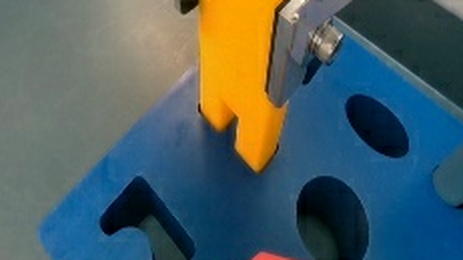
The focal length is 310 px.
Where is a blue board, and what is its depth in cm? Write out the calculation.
Position in the image: (361, 169)
Edge pixels: (69, 196), (435, 196)
Size in pixels = 435 − 69 = 366 px
Physical size ≈ 22.0 cm
Distance from the camera = focal length × physical size ÷ size in pixels = 310 × 22.0 ÷ 366 = 18.6 cm
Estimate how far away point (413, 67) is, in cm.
29.9
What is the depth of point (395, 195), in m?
0.187
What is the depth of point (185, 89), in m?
0.217
